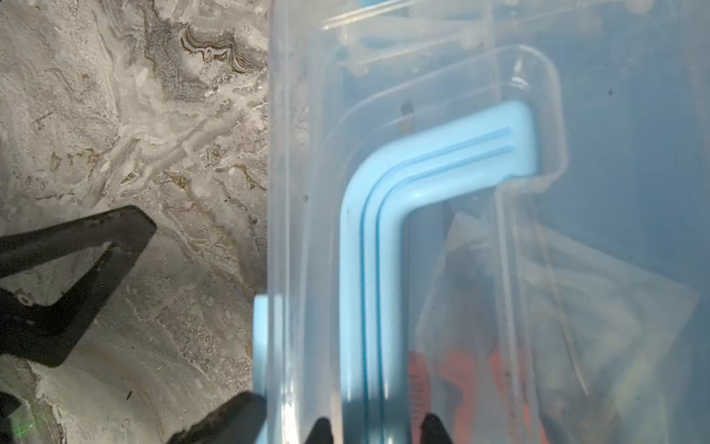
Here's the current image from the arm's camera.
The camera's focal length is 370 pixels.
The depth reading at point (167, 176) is 30.5 cm.
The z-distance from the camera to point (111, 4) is 35.9 cm.
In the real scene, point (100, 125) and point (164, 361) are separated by 20.0 cm, point to point.
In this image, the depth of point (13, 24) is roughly 40.5 cm.
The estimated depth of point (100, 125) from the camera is 33.9 cm.
